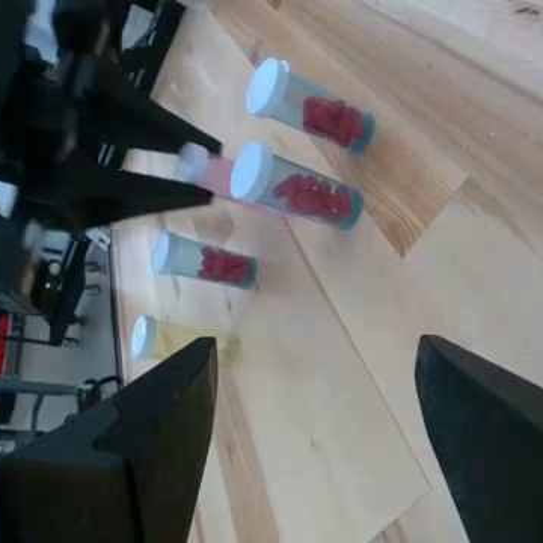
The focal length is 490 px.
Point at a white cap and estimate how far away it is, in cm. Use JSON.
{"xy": [272, 76], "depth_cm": 21.3}
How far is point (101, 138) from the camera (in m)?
0.27
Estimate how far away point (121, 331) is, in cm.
54.8
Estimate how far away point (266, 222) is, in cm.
31.4
